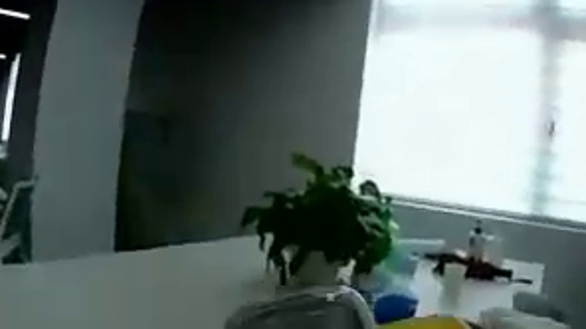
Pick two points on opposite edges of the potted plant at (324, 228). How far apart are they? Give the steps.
Physical size ~ 32.7 cm
Endpoints: (281, 190), (370, 269)
Apparent size = sqrt((370 - 281)**2 + (269 - 190)**2) = 119 px
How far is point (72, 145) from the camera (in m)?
2.611
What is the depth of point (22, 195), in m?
1.571
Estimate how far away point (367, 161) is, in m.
2.693
